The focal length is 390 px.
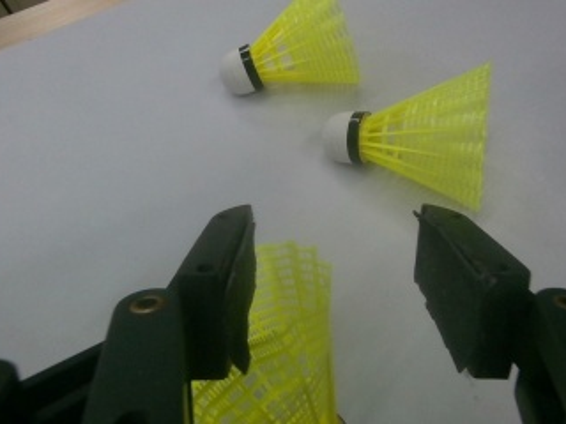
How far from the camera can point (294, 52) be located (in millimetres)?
217

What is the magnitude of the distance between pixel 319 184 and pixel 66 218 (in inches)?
5.18

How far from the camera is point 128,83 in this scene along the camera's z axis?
261mm

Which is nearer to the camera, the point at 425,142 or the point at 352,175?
the point at 425,142

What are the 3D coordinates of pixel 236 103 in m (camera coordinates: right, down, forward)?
(-0.029, -0.068, 0.242)

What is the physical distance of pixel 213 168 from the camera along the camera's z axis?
0.213 meters

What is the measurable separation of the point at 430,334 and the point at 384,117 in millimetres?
99

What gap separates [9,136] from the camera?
0.786 ft

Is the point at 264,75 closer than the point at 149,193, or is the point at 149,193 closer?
the point at 149,193

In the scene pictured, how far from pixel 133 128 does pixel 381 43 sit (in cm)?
17.6

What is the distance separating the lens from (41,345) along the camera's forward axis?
0.164 metres

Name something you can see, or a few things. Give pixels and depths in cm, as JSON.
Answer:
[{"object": "yellow shuttlecock", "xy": [285, 354], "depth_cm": 14.6}]

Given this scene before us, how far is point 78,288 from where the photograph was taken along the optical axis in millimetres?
178

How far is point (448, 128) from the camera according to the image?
0.152 m

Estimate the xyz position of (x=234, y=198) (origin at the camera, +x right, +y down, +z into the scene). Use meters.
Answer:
(-0.025, -0.007, 0.200)

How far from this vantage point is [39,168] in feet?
0.730

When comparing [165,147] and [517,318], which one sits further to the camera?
[165,147]

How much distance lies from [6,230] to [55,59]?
0.486 feet
